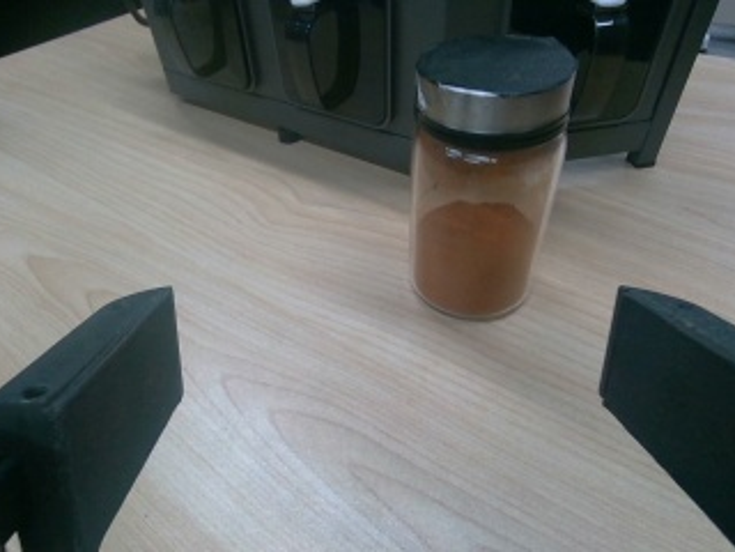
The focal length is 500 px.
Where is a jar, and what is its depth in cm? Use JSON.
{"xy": [492, 79], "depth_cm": 17.0}
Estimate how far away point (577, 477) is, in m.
0.179
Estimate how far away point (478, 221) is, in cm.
19.8
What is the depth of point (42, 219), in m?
0.317
